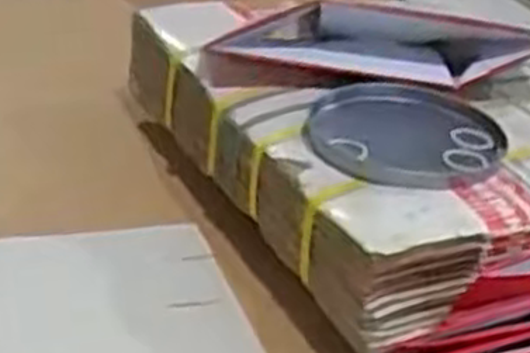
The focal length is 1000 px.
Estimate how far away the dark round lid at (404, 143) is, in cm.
85.1
